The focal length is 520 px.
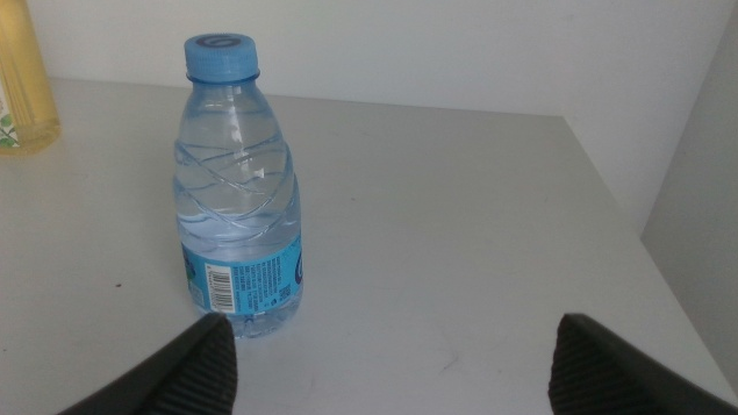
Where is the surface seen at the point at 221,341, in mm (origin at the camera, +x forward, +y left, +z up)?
(107, 30, -27)

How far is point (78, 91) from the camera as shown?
60.4 centimetres

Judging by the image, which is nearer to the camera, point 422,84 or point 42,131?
point 42,131

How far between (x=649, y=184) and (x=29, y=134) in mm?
683

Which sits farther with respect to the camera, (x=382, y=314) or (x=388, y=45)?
(x=388, y=45)

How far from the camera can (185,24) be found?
0.581 m

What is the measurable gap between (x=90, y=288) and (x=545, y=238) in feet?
1.044

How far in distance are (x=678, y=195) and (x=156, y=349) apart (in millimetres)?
597

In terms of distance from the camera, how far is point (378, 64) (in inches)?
23.43

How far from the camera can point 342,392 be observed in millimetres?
270

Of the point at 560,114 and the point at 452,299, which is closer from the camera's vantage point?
the point at 452,299

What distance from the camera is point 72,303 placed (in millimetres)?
312

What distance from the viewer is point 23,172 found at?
1.446 feet

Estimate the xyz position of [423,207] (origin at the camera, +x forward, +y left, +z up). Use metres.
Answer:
(0.432, -0.045, 0.000)

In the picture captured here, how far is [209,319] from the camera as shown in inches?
4.34

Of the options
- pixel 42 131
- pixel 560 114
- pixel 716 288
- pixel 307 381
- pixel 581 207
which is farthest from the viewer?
pixel 560 114

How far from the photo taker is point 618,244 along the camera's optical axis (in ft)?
1.321

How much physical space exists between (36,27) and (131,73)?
111mm

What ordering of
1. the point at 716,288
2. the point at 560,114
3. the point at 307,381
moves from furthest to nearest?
the point at 560,114, the point at 716,288, the point at 307,381

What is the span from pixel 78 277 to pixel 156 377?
28.9 centimetres

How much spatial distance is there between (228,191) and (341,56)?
1.246ft

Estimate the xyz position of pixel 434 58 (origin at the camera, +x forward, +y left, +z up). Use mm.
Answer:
(588, -72, 166)

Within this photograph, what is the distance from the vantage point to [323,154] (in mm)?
504
